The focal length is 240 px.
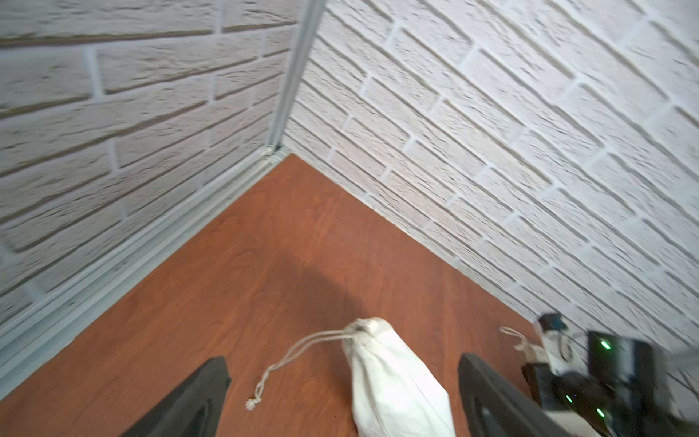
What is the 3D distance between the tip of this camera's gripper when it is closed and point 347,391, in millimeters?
330

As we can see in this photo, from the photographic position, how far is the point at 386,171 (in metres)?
0.631

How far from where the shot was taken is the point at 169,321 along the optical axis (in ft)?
1.047

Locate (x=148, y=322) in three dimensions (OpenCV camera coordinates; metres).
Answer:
(-0.249, 0.115, 0.310)

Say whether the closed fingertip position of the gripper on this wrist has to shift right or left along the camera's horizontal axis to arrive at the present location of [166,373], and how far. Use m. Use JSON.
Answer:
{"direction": "left", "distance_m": 0.211}

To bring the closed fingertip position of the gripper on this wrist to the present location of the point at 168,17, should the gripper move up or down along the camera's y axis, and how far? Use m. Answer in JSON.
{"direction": "up", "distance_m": 0.240}

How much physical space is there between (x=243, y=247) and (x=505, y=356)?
0.621 m

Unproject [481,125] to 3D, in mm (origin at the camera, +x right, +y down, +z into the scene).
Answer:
(287, -194, 513)

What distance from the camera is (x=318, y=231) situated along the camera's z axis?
52.4 cm

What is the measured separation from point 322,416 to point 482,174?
54.6 cm

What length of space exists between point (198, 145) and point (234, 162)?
130 mm

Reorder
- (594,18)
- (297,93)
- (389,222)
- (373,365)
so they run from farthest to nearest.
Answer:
(389,222), (297,93), (594,18), (373,365)

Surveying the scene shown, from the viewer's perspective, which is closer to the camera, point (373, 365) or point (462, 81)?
point (373, 365)

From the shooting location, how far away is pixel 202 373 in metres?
0.079

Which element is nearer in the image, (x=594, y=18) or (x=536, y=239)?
(x=594, y=18)

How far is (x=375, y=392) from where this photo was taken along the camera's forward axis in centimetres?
26.4

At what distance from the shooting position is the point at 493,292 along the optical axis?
72.6 cm

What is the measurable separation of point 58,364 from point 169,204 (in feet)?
0.750

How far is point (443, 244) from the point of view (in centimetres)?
69.4

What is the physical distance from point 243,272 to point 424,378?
0.981ft

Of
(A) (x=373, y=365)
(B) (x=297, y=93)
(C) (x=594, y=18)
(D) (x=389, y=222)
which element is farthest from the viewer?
(D) (x=389, y=222)

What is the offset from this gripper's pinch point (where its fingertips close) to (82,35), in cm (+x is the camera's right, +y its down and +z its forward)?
(-20.3, -18.8, 9.4)

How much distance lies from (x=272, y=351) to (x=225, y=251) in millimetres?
169

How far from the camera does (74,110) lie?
0.213 metres

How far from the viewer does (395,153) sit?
23.62 inches

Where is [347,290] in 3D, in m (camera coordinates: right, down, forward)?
(0.006, 0.119, 0.470)

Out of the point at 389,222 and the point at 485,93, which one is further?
the point at 389,222
